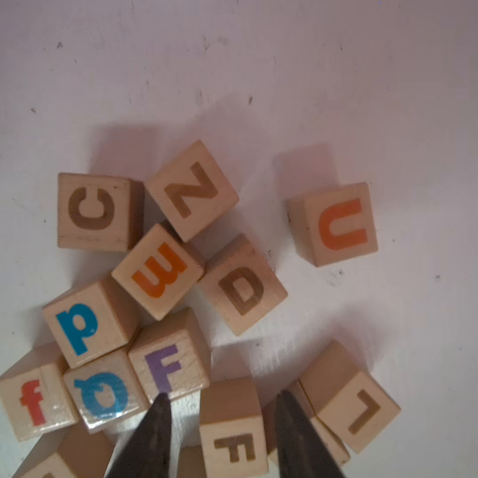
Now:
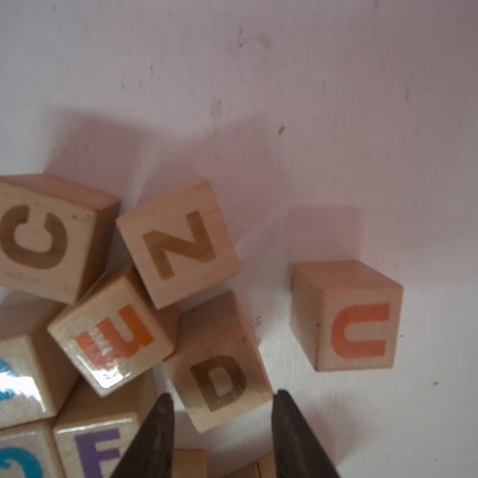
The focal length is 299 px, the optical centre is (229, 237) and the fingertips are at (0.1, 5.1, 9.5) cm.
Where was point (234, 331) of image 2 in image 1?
[244, 247]
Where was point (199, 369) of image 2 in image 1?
[225, 282]
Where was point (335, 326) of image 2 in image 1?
[321, 225]
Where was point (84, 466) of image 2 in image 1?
[156, 380]
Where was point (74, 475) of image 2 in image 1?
[149, 389]
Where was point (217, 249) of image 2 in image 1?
[217, 186]
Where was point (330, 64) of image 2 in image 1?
[275, 42]
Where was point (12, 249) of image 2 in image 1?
[79, 220]
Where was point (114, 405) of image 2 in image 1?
[170, 328]
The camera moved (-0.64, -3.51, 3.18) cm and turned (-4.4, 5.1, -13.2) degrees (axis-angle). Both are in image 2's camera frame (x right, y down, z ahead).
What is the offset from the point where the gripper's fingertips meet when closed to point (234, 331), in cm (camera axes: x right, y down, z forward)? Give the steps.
Match in image 1: (244, 247)
Lens distortion: small
Corrected for the turn = (244, 247) rotated by (4.4, -5.1, 13.2) degrees = (218, 224)
Disparity in y = 224 - 331 = -107 px
Pixels from centre = 224 - 237 = -13 px
Depth = (focal length · move down - pixels from centre · move ahead) / disparity = (299 · (-3.51) - (-13) · 3.18) / (-107) = (-1049.49 - (-41.34)) / (-107) = -1008.15 / (-107) = 9.4 cm
Right of the camera ≈ 0.2 cm
Down from the camera ≈ 2.8 cm
From the fingertips = (right, down, depth) - fingertips = (0.2, 2.8, 9.4) - (0.1, 5.1, 9.5) = (0.1, -2.3, -0.1) cm
Between the fingers? no
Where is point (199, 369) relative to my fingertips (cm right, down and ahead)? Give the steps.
Match in image 1: (225, 282)
Lens distortion: small
Corrected for the turn = (225, 282) rotated by (4.4, -5.1, 13.2) degrees = (191, 254)
Disparity in y = 254 - 369 = -115 px
Pixels from centre = 254 - 237 = 17 px
Depth = (focal length · move down - pixels from centre · move ahead) / disparity = (299 · (-3.51) - 17 · 3.18) / (-115) = (-1049.49 - 54.06) / (-115) = -1103.55 / (-115) = 9.6 cm
Right of the camera ≈ -0.9 cm
Down from the camera ≈ 3.9 cm
From the fingertips = (right, down, depth) - fingertips = (-0.9, 3.9, 9.6) - (0.1, 5.1, 9.5) = (-1.0, -1.2, 0.1) cm
Between the fingers? maybe
